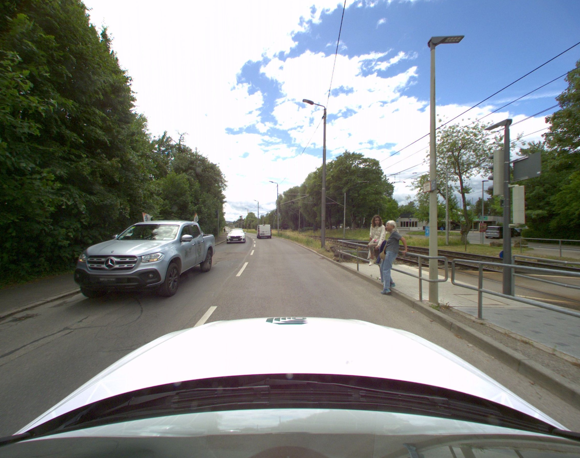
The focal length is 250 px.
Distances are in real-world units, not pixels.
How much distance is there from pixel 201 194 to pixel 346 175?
3279cm

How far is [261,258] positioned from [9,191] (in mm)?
8588

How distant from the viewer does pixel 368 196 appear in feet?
143

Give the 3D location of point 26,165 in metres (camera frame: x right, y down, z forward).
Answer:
(-6.15, -1.47, 5.55)

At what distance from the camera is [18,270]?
6.31 meters

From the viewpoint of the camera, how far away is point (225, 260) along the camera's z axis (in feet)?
38.1

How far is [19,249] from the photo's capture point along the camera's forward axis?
20.8ft

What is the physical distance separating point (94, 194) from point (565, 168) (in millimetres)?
26814

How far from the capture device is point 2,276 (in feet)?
20.0

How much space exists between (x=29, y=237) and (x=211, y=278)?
4.94 meters

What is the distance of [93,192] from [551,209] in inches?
1665

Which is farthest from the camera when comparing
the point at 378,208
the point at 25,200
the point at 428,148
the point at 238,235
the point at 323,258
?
the point at 378,208

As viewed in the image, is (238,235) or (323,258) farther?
(238,235)

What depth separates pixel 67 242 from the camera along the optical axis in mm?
7736

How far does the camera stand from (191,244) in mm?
6979

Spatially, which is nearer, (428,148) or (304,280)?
(428,148)

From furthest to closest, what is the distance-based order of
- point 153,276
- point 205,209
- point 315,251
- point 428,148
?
point 205,209
point 315,251
point 153,276
point 428,148

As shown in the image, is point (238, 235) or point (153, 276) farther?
point (238, 235)

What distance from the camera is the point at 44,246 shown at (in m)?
7.17

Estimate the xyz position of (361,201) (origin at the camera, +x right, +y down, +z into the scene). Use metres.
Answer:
(13.34, -5.06, 46.79)

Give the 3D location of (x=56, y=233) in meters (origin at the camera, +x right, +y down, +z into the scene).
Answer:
(-6.40, 0.12, 6.59)

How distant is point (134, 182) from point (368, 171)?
141 feet

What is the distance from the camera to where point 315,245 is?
1758cm
